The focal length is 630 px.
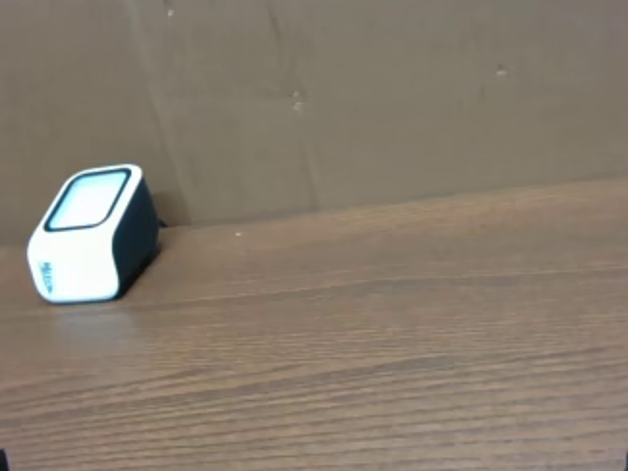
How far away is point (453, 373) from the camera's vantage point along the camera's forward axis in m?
0.384

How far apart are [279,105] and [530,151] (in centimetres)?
24.5

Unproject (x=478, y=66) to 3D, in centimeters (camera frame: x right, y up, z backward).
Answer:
(14.8, 15.2, -56.2)

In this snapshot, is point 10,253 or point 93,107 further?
point 10,253

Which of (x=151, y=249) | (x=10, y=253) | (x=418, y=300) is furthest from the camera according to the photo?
(x=10, y=253)

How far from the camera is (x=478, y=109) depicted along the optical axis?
580 mm

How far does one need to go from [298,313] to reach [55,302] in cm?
25.1

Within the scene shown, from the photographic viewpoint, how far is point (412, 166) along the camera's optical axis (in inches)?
24.39

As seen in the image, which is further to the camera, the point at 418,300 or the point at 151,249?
the point at 151,249

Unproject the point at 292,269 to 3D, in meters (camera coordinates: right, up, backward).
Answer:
(-0.018, -0.030, -0.554)

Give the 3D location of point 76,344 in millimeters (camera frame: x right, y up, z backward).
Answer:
(-195, -90, -516)

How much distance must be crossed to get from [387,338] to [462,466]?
0.125 m

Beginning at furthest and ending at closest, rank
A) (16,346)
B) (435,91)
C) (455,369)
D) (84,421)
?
1. (435,91)
2. (16,346)
3. (84,421)
4. (455,369)

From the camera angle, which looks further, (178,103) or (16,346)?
(178,103)

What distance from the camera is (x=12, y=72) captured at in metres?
0.668

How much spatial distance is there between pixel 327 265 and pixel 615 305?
23.4cm

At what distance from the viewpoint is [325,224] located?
625 millimetres

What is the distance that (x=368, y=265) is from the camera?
53.2 cm

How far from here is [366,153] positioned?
2.046 feet

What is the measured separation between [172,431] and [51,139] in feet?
1.412

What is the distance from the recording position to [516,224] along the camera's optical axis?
1.771ft

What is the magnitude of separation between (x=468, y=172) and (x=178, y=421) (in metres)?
0.364

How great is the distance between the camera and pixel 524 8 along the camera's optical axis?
53.0 cm
